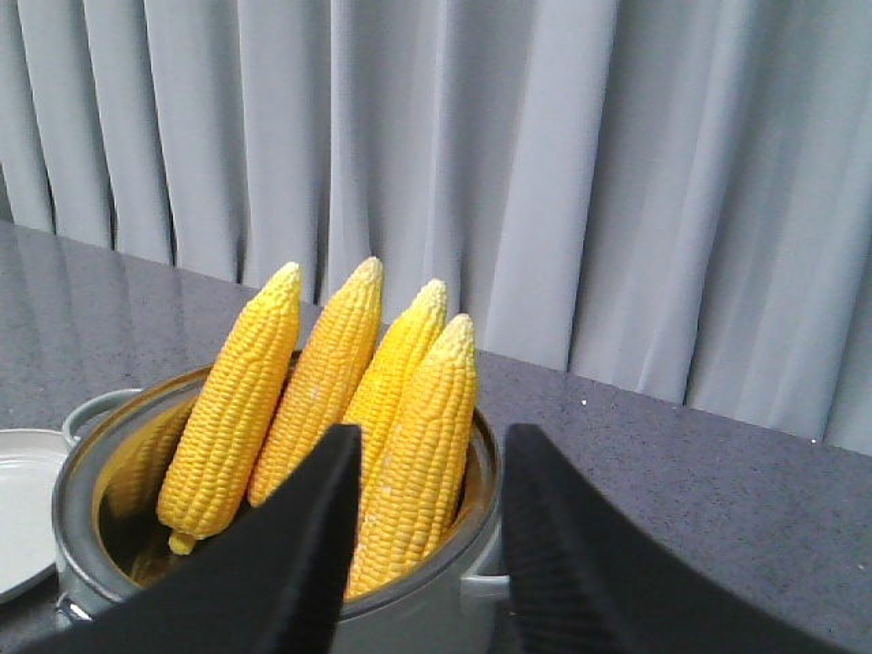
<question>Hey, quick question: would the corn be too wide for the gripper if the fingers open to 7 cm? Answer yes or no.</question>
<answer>No</answer>
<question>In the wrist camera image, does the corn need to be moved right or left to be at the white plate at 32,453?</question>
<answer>Left</answer>
